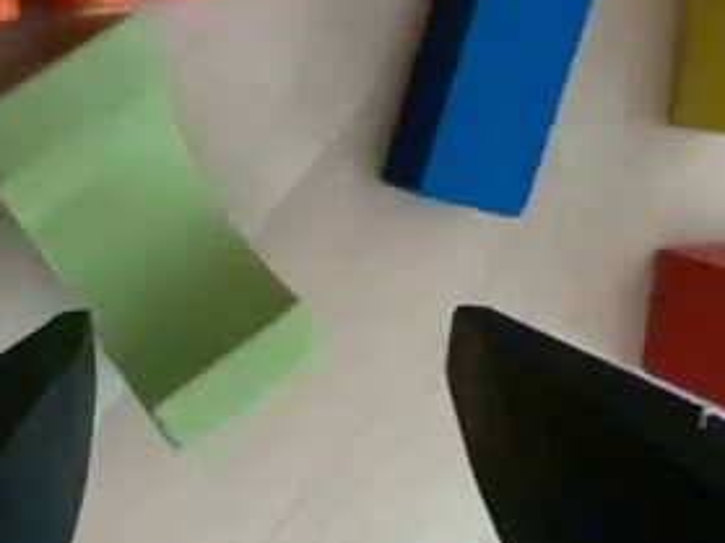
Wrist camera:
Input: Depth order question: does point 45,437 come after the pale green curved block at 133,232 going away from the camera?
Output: no
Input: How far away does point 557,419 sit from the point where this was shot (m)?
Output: 0.085 metres
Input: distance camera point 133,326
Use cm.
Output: 12.6 centimetres
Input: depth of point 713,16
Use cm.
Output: 18.5 centimetres
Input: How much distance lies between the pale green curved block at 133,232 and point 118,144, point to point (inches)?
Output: 0.6 inches
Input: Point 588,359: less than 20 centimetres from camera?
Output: yes
